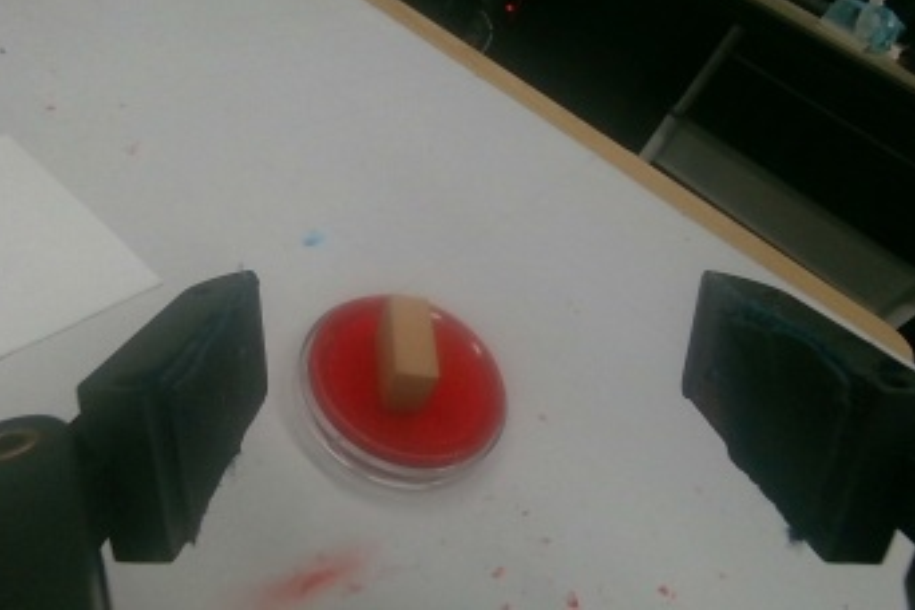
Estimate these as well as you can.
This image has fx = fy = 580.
Width across the block near [405, 349], please. Answer in centimeters. Just the number.
2.1
Compute the real length of the block near [405, 349]. Answer in centimeters. Just the number.
3.9
